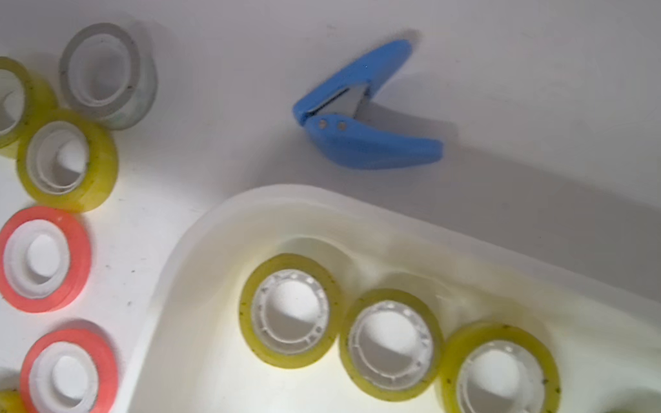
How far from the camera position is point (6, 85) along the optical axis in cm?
23.4

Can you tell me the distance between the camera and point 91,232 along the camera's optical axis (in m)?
0.224

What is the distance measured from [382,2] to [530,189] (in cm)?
11.3

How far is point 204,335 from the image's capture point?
0.210 meters

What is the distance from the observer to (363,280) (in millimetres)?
213

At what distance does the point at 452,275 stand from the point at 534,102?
0.279 feet

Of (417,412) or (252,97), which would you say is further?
(252,97)

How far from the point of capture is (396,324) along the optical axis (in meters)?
0.210

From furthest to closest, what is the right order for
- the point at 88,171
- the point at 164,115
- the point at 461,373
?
the point at 164,115 > the point at 88,171 > the point at 461,373

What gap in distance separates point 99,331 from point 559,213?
0.235m

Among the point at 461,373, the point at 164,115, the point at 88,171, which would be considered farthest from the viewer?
the point at 164,115

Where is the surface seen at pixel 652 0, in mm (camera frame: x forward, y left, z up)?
(229, -147, 86)

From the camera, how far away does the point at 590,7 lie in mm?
230

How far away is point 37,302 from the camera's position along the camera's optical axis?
8.35 inches

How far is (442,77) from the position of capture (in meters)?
0.228

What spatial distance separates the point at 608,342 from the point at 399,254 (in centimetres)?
9.8

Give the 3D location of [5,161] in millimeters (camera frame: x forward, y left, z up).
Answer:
(232, 185, 23)

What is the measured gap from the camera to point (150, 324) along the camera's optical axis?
15.1 cm

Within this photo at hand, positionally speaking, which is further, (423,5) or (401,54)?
(423,5)

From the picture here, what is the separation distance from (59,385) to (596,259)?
274mm

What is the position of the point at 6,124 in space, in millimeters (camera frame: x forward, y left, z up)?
(235, 185, 43)

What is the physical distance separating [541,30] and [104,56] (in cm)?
22.2

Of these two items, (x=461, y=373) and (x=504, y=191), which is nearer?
(x=461, y=373)
